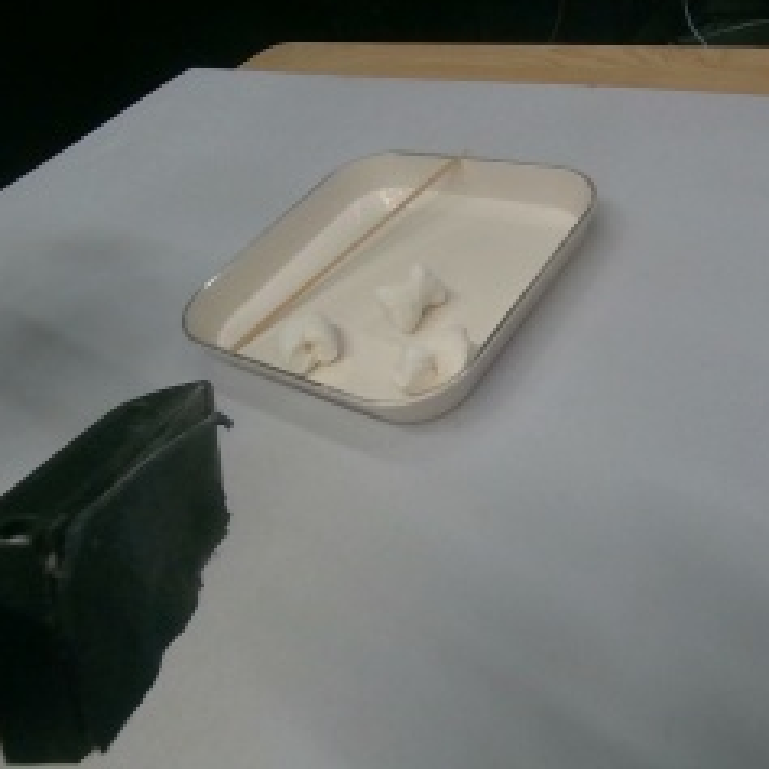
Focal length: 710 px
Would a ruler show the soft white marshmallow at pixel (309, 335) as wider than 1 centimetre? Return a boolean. true
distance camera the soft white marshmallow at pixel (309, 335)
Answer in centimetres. roughly 28.6 centimetres
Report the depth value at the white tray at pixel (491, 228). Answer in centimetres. roughly 32.6 centimetres
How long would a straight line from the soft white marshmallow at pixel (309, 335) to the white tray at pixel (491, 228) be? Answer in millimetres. roughly 100 millimetres
